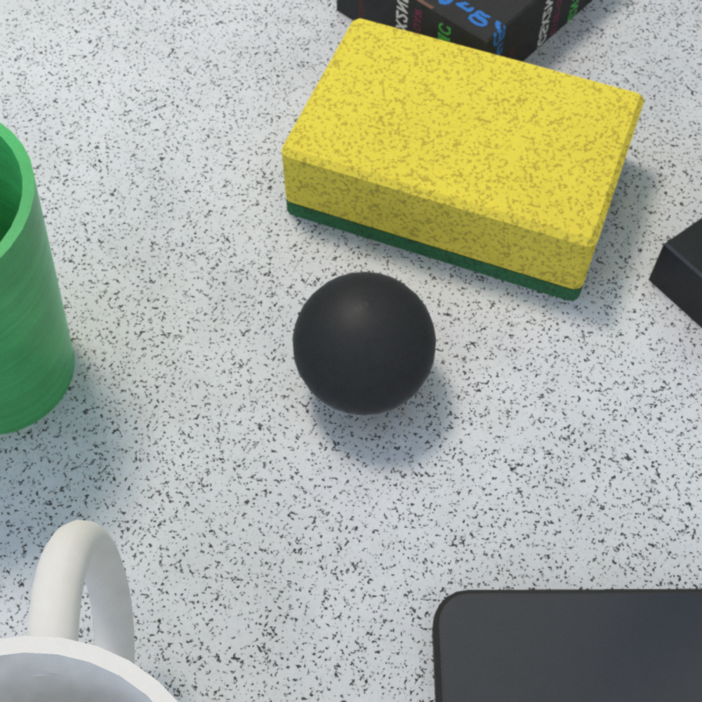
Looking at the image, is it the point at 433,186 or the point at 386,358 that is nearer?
the point at 386,358

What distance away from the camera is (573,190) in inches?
12.75

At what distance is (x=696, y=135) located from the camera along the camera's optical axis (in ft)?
1.24

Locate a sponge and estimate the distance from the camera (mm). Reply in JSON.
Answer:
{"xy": [460, 156], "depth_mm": 331}

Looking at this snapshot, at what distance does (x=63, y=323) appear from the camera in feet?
1.01

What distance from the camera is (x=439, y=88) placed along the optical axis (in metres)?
0.35

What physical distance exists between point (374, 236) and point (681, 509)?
0.434 ft

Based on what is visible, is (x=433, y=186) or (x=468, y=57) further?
(x=468, y=57)

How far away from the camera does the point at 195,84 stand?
39.3cm

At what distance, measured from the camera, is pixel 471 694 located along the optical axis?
0.27m

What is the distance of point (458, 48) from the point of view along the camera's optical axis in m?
0.36

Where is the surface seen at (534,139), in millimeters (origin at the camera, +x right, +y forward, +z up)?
(59, 335, 68)

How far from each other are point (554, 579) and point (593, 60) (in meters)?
0.21

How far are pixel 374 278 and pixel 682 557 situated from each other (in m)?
0.12

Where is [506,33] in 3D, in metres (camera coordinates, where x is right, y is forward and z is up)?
(0.056, 0.371, 0.114)

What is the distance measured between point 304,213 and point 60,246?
0.08 meters

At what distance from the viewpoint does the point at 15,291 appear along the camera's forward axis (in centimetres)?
26.3

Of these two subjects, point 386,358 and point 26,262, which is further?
point 386,358
